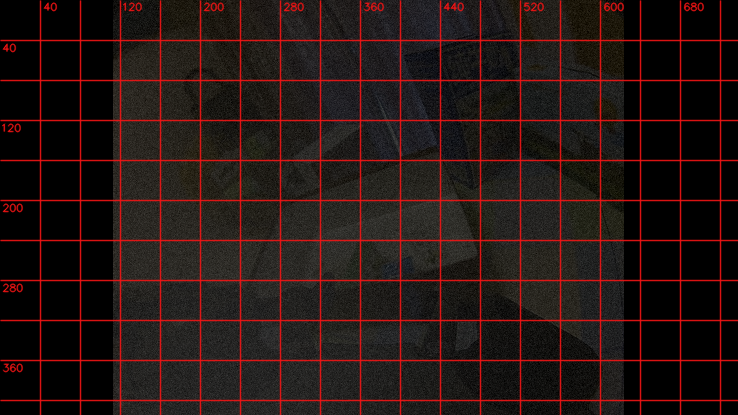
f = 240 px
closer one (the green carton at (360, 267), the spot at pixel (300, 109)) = the green carton at (360, 267)
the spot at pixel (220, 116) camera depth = 142.4 centimeters
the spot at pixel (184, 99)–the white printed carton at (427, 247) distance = 190.6 centimeters
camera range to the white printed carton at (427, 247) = 36.2 centimeters
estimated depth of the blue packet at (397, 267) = 35.4 centimeters
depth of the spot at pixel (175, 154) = 119.6 centimeters
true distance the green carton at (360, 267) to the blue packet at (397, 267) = 5.6 centimeters
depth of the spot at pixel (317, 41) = 111.7 centimeters
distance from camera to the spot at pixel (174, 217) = 122.6 centimeters
